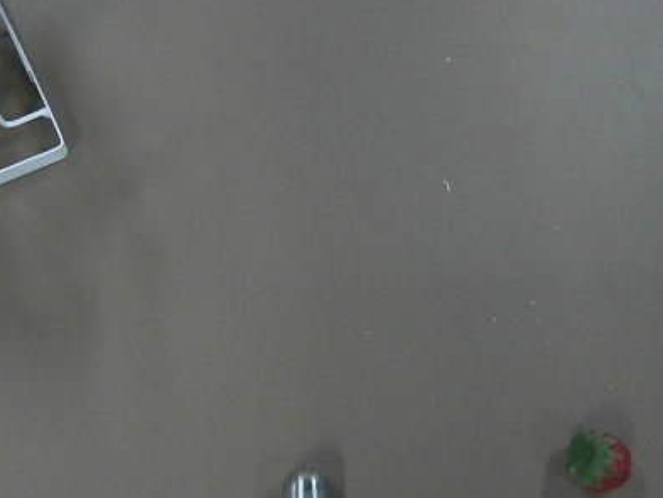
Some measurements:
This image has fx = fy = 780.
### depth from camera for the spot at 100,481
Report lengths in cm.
40.6 cm.

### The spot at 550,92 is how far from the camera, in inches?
20.4 in.

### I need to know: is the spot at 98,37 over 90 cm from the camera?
No.

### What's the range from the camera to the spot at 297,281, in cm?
45.6 cm.

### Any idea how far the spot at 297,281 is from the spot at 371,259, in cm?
4.6 cm.

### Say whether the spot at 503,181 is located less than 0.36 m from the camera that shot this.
No.

